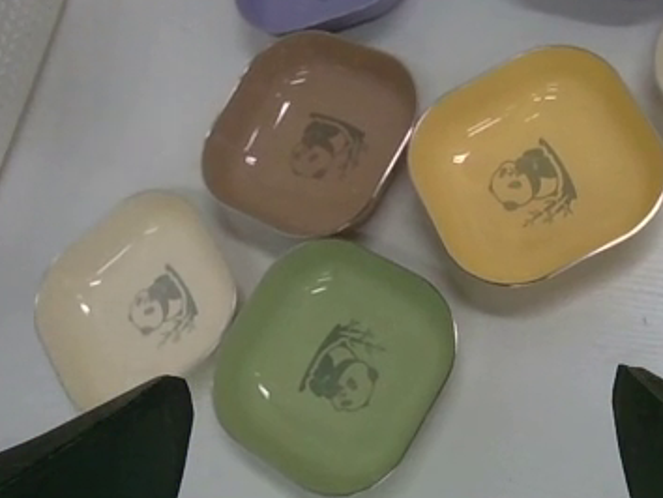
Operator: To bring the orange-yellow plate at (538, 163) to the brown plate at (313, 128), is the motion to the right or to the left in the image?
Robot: left
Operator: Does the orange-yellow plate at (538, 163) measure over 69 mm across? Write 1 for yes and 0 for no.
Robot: 1
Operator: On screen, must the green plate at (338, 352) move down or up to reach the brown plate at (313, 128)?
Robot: up
